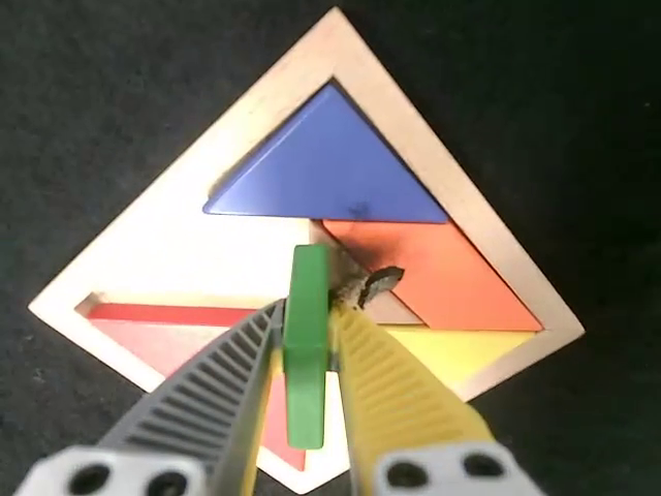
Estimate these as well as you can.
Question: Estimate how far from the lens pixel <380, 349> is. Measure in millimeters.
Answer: about 106 mm

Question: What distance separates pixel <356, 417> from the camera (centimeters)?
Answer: about 8.7 cm

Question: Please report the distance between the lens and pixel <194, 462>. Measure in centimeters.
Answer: about 7.2 cm

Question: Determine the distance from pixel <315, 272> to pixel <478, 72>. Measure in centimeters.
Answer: about 6.0 cm

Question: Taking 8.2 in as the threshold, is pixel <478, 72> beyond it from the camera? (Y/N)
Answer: N

